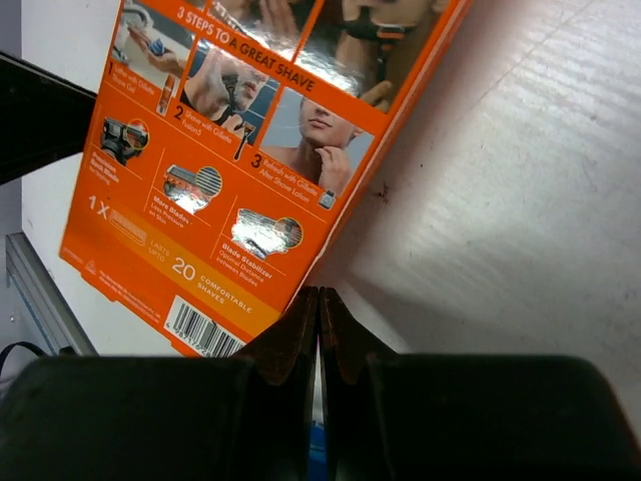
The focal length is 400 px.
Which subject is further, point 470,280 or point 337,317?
point 470,280

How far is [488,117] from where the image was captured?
118mm

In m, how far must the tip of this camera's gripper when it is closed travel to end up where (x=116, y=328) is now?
0.25

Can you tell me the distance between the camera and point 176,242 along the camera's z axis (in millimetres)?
139

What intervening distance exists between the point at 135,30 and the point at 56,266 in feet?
1.18

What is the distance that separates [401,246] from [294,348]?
7.1 centimetres

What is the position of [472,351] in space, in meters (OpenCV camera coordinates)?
(0.052, 0.038, 0.133)

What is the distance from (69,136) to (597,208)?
176 mm

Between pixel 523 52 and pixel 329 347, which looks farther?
pixel 523 52

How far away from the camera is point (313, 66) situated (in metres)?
0.11

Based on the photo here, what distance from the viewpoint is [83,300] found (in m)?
0.37

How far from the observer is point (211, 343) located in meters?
0.14

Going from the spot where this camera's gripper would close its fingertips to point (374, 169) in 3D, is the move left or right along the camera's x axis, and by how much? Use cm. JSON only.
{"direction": "right", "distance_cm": 2.0}

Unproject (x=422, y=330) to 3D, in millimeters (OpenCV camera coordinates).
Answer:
(38, 33, 144)

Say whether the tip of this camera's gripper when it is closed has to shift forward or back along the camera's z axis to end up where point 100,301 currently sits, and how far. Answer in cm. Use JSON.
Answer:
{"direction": "forward", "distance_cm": 19.0}

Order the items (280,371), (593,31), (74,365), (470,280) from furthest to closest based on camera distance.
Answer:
1. (470,280)
2. (593,31)
3. (280,371)
4. (74,365)

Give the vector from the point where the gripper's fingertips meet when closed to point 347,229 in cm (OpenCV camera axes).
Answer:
(1.4, -2.2, 0.9)

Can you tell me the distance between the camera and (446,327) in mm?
137

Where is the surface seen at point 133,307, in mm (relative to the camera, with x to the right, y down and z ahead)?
(-73, 27, 154)

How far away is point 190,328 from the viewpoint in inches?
5.74

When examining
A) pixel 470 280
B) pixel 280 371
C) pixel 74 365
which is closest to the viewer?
pixel 74 365

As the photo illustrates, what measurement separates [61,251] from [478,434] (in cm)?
18.1

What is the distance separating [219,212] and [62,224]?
0.32 metres

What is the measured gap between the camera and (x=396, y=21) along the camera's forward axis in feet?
0.32

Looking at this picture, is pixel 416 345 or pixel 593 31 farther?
pixel 416 345

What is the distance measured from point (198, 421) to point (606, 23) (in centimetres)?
12.4

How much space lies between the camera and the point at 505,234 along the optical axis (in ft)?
0.39
